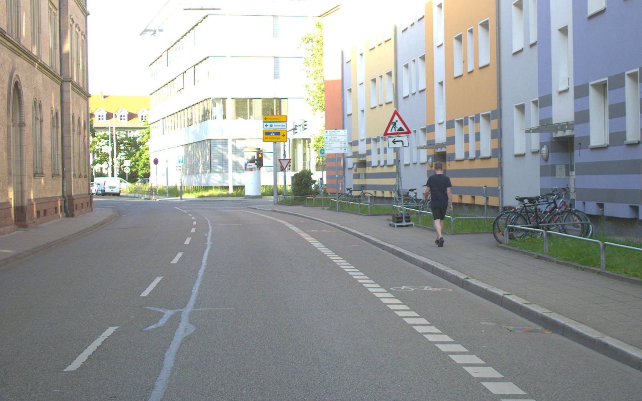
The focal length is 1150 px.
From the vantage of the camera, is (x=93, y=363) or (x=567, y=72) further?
(x=567, y=72)

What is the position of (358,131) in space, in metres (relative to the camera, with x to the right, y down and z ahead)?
(2.07, -3.40, 60.20)

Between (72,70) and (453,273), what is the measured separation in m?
34.0

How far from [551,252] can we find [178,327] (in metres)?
9.66

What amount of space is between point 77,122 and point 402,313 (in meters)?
38.2

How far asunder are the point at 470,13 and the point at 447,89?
4.55 metres

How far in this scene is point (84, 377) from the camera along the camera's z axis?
924 cm

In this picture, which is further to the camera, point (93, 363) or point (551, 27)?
point (551, 27)

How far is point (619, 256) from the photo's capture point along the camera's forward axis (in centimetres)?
1736

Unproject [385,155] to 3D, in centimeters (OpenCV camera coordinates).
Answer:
(316, -195, 5458)

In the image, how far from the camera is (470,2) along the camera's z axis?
123ft

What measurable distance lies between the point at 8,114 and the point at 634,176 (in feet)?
61.3

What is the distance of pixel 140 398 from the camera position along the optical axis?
324 inches

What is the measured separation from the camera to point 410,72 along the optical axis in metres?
48.7

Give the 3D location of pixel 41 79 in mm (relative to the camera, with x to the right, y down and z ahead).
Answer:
(-9673, -4054, 40012)

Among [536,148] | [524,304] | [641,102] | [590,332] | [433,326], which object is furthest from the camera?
[536,148]

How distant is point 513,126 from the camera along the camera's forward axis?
107ft

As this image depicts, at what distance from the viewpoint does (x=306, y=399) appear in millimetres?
8239

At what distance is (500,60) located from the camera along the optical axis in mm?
35184

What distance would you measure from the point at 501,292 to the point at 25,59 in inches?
991

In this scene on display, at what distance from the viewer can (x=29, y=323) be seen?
13.2 meters

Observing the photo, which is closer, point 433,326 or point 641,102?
point 433,326

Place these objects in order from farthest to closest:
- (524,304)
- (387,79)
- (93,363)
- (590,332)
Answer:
1. (387,79)
2. (524,304)
3. (590,332)
4. (93,363)
